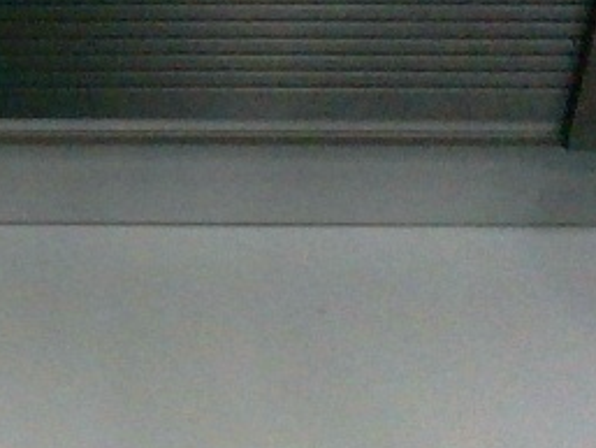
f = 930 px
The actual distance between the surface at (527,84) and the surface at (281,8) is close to 0.35 meters.
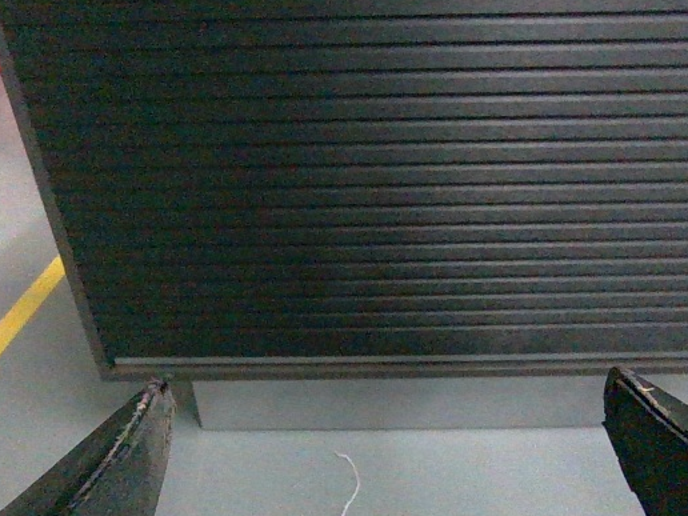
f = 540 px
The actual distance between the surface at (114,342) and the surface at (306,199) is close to 0.32 meters.
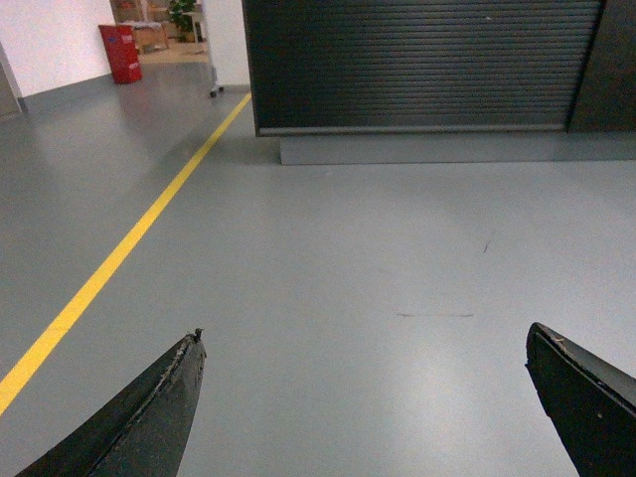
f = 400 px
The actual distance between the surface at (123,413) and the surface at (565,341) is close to 0.09 meters.
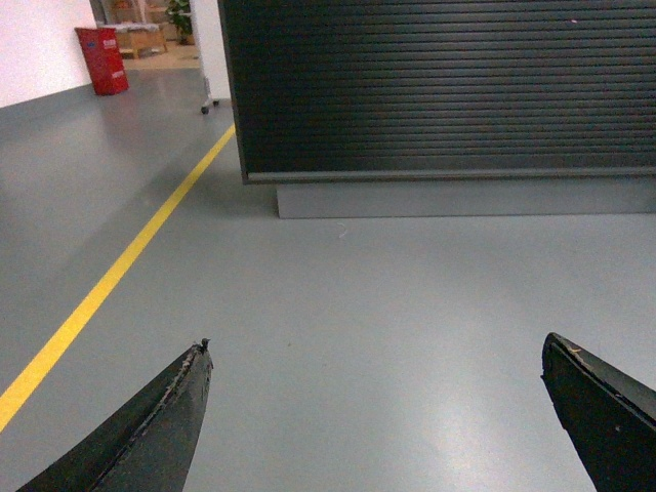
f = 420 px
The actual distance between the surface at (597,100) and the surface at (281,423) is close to 1.19 meters.
